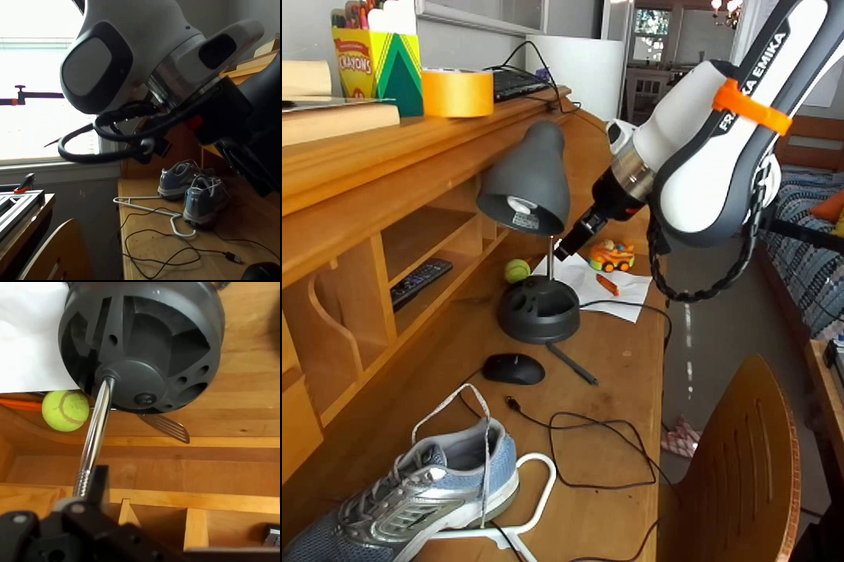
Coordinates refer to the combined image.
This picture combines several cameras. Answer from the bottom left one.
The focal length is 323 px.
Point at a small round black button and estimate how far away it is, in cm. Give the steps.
Position in the image: (144, 399)
Endpoints: (133, 399), (156, 399)
Size in pixels = 156 - 133 = 23 px
True size ≈ 2.2 cm
Distance = focal length · true size / size in pixels = 323 · 2.2 / 23 = 30.9 cm
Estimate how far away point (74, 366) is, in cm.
34.6
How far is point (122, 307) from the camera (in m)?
0.264
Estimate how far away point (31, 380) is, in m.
0.425
